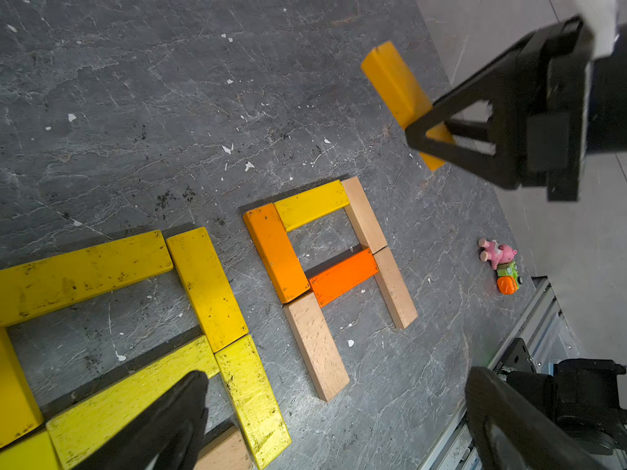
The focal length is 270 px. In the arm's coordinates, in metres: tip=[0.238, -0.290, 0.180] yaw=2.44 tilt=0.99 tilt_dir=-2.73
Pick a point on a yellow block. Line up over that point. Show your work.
Yellow block: pixel (26, 290)
Going straight down, the gripper lands at: (230, 369)
Offset right in the picture ≈ -0.123 m
Offset up in the picture ≈ 0.044 m
Picture right, in the arm's axes = (cos(yaw), sin(yaw)) = (cos(2.44), sin(2.44)) = (-0.764, 0.645)
Picture up, in the arm's axes = (-sin(yaw), cos(yaw)) = (-0.645, -0.764)
Move = offset right * picture right + offset up * picture up = -0.123 * (-0.764, 0.645) + 0.044 * (-0.645, -0.764) = (0.066, -0.113) m
Target = tip + move = (0.238, -0.290) + (0.066, -0.113) = (0.304, -0.403) m
Length of the move = sqrt(0.066^2 + (-0.113)^2) = 0.131 m
Already lined up (within 0.02 m)? 0.131 >= 0.02, so no
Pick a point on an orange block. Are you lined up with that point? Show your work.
Orange block: pixel (329, 283)
Going straight down, the gripper lands at: (230, 369)
Offset right in the picture ≈ 0.087 m
Offset up in the picture ≈ 0.072 m
Picture right, in the arm's axes = (cos(yaw), sin(yaw)) = (cos(2.44), sin(2.44)) = (-0.764, 0.645)
Picture up, in the arm's axes = (-sin(yaw), cos(yaw)) = (-0.645, -0.764)
Move = offset right * picture right + offset up * picture up = 0.087 * (-0.764, 0.645) + 0.072 * (-0.645, -0.764) = (-0.113, 0.001) m
Target = tip + move = (0.238, -0.290) + (-0.113, 0.001) = (0.125, -0.289) m
Length of the move = sqrt((-0.113)^2 + 0.001^2) = 0.113 m
Lined up (within 0.02 m)? 0.113 >= 0.02, so no
